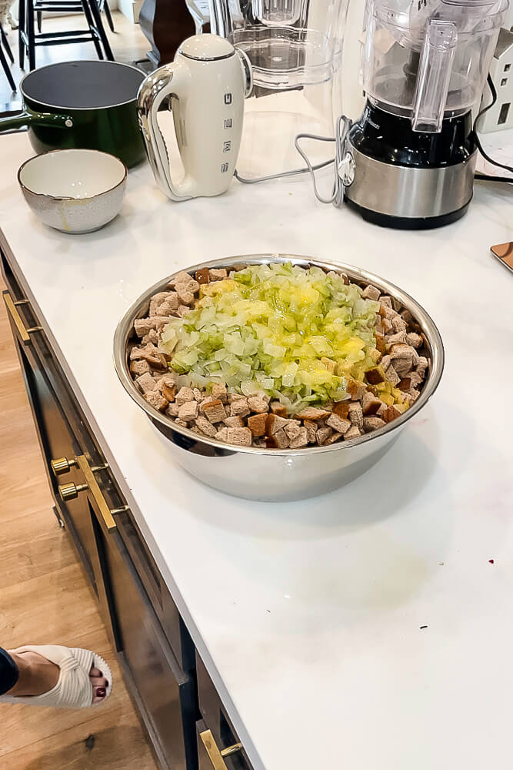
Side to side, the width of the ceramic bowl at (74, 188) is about 0.15 meters.
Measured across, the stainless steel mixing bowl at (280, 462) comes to 0.29 meters.
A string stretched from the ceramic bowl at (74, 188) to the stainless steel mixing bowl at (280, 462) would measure 0.72 meters.
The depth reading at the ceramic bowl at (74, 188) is 1.62 meters.
